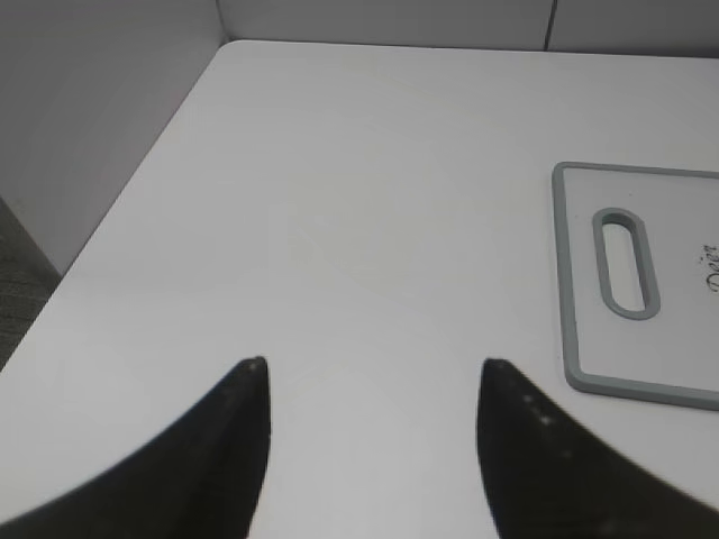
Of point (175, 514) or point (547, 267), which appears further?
point (547, 267)

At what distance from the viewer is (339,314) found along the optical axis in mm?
415

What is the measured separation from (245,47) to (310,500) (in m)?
0.556

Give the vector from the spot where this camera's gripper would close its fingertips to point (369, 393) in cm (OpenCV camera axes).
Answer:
(0.2, 6.2, 25.1)

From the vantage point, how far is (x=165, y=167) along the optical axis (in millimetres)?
541

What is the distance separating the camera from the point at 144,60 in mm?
537

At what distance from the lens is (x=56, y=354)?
0.405 m

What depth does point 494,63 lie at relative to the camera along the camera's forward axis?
0.638 metres

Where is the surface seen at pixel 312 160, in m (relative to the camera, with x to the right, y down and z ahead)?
(-0.049, -0.091, 0.539)

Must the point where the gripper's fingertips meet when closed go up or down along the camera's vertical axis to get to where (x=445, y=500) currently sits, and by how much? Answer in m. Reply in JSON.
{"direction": "down", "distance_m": 0.112}

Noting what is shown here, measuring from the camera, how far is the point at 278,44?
2.274ft

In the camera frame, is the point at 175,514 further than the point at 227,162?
No

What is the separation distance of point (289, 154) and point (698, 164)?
38.0 centimetres

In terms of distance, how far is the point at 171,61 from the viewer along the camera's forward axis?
583mm

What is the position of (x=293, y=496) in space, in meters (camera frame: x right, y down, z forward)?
(-0.041, 0.145, 0.329)

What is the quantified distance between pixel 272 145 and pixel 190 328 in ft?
0.728

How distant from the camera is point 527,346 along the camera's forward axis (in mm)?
389

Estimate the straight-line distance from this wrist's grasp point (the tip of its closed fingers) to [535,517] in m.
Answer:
0.042

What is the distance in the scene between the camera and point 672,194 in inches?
18.60

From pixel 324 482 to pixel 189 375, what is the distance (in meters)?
0.123

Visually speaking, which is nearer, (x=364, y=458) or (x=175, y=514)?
(x=175, y=514)

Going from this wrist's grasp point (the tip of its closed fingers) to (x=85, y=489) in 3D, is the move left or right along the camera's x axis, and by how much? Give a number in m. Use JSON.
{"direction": "left", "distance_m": 0.037}

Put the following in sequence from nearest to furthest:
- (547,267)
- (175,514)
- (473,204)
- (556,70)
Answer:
(175,514), (547,267), (473,204), (556,70)

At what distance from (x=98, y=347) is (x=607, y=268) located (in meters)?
0.384

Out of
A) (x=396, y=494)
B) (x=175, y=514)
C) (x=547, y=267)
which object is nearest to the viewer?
(x=175, y=514)

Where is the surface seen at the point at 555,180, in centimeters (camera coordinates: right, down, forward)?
(17.2, -6.5, 49.5)

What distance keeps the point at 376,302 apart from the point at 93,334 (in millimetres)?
213
